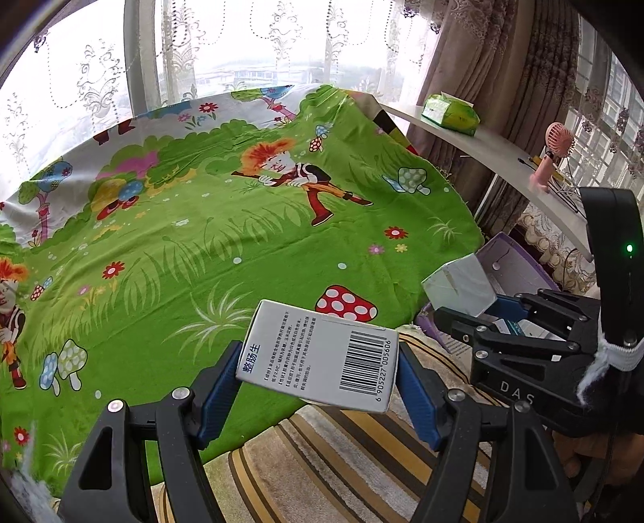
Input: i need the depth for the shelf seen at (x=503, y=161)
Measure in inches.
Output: About 16.6 inches.
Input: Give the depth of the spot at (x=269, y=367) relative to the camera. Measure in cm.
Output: Roughly 9.6 centimeters from the viewpoint.
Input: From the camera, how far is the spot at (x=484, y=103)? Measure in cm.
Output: About 72.0 centimeters.
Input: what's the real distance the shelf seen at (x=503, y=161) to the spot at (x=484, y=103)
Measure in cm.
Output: It comes to 66.3 centimeters.
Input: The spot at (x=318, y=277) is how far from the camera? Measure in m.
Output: Somewhere near 0.277 meters.
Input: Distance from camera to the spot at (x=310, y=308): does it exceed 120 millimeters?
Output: yes
